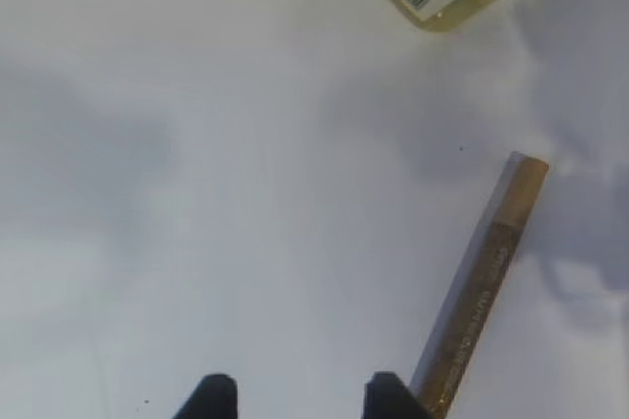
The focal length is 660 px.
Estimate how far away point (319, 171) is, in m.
0.283
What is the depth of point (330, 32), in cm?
28.0
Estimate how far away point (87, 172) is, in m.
0.267
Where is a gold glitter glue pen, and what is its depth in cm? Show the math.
Pixel: (465, 324)
Opposite edges: (464, 281), (496, 294)
Size in pixels = sqrt((496 - 464)^2 + (294 - 281)^2) = 35 px
Physical size: about 1.5 cm
Depth = focal length * physical size / size in pixels = 660 * 1.5 / 35 = 28.3 cm
